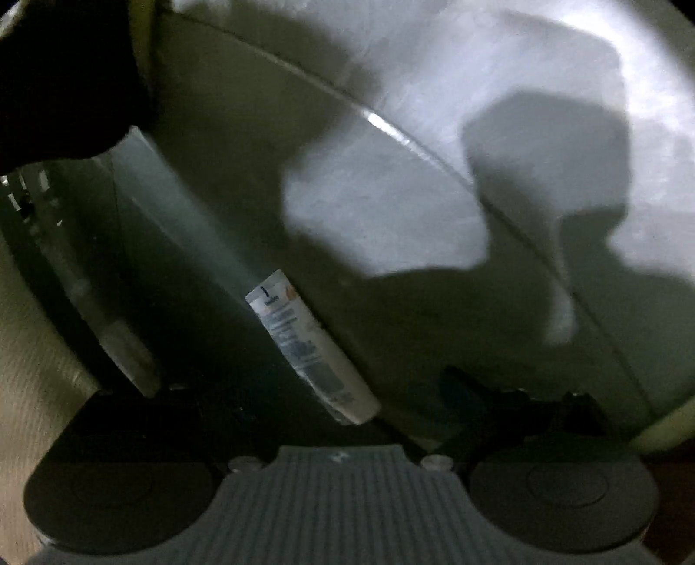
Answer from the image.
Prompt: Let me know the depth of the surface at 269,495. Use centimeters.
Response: Around 4.8 cm.

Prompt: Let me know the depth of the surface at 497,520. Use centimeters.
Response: Around 3.9 cm.

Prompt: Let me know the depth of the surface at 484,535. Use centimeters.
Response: Around 3.6 cm.

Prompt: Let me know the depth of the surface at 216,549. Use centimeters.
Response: Around 3.4 cm.

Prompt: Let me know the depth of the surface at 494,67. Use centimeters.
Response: Around 7.1 cm.

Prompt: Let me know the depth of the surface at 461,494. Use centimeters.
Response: Around 4.6 cm.

